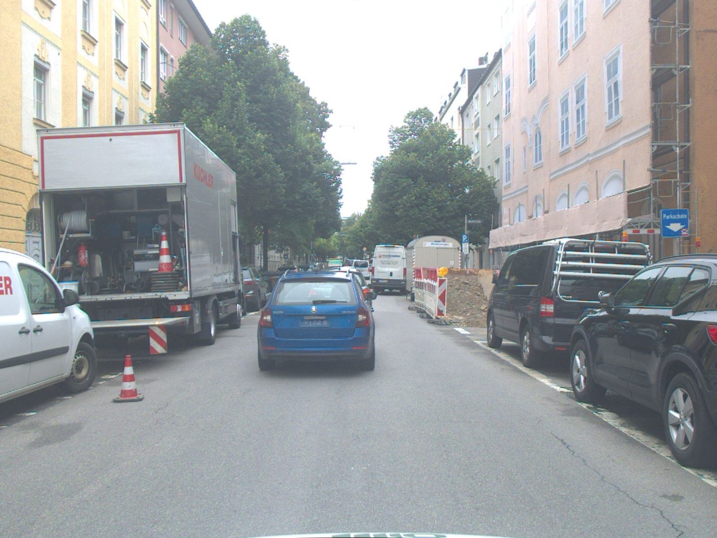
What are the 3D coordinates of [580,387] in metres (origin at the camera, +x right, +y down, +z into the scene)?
(2.57, 1.30, 8.42)

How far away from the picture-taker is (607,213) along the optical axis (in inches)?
841

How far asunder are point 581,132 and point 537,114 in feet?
20.5

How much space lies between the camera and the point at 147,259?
575 inches

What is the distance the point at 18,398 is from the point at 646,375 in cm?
635

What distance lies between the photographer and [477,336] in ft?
55.2

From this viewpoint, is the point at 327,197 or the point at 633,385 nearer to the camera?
the point at 633,385

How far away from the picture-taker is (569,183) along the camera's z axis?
27382mm

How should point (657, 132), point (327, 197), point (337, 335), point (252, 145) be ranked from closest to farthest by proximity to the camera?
point (337, 335)
point (657, 132)
point (252, 145)
point (327, 197)

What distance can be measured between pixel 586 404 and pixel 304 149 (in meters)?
24.1

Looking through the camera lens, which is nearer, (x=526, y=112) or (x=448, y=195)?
(x=526, y=112)

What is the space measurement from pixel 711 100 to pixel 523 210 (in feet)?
48.7

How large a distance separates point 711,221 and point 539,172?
40.0 ft

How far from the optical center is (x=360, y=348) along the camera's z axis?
9932mm

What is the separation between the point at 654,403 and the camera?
665cm

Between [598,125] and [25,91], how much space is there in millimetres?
18169

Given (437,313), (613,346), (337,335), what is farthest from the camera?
(437,313)

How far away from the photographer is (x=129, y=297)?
12468 millimetres

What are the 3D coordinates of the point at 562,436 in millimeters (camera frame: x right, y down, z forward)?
(1879, 1468, 6698)

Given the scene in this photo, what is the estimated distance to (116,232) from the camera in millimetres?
14544

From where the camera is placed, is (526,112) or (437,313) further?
(526,112)

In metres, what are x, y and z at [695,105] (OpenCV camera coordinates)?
(9.39, -4.35, 20.27)

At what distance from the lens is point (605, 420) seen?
24.4 feet
